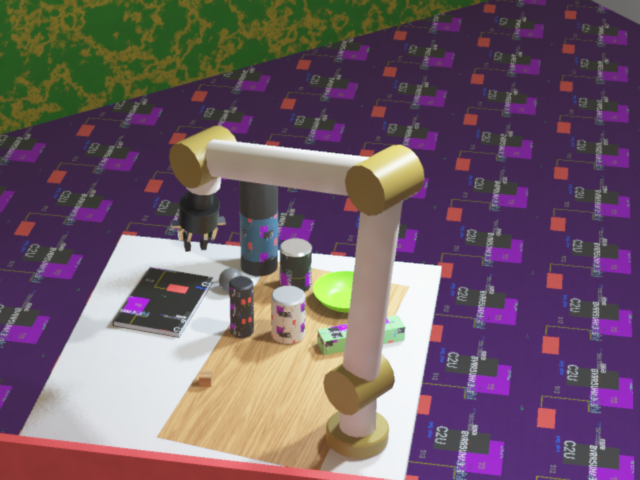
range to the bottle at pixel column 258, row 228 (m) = 3.51
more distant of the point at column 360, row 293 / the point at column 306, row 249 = point at column 306, row 249
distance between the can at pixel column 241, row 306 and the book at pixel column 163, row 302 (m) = 0.23
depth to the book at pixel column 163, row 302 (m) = 3.46
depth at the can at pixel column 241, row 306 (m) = 3.32
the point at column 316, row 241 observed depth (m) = 5.34
